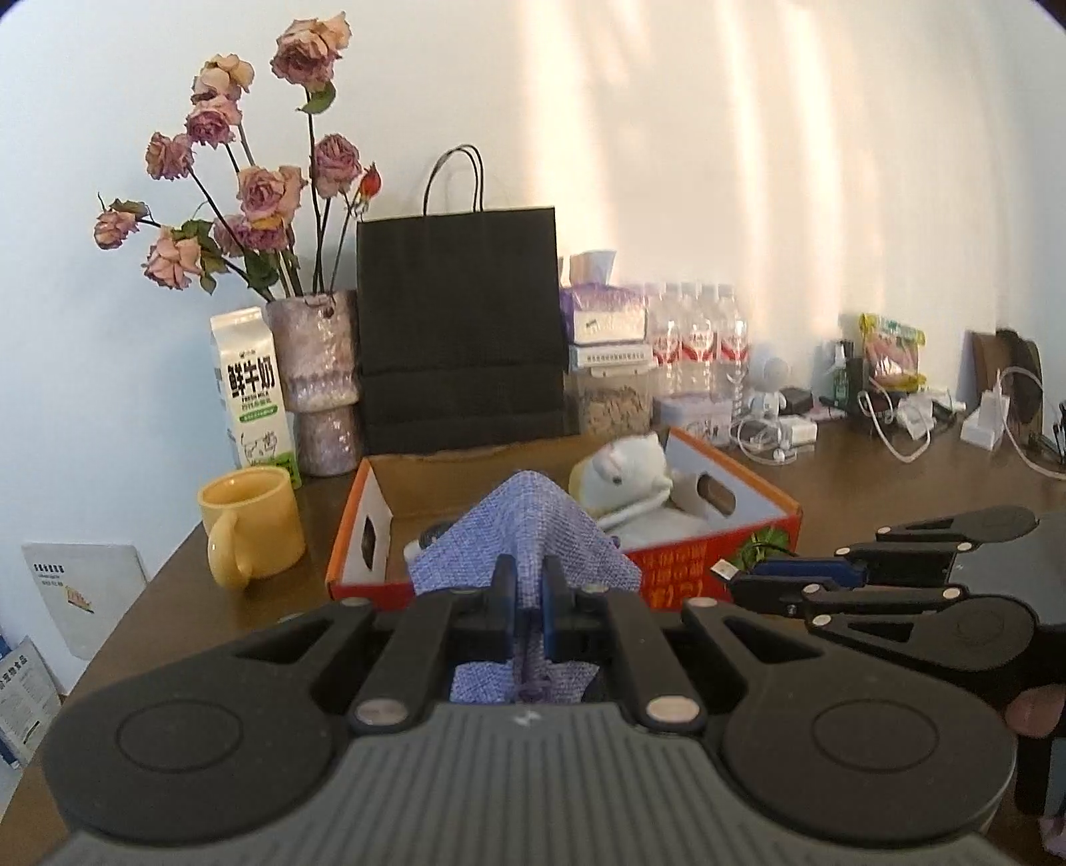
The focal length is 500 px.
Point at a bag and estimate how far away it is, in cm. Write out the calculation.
Position in the image: (457, 296)
Opposite edges: (356, 301), (558, 295)
Apparent span = √((558 − 356)² + (301 − 295)²) = 202 px
Physical span ≈ 25.3 cm
Depth = focal length × physical span ÷ apparent span = 500 × 25.3 ÷ 202 = 62.6 cm
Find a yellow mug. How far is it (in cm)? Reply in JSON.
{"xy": [250, 512], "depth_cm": 37.9}
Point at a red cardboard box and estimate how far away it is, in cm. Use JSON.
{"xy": [401, 494], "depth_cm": 49.8}
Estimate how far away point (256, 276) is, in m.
0.536
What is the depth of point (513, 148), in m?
0.643
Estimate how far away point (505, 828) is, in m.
0.039
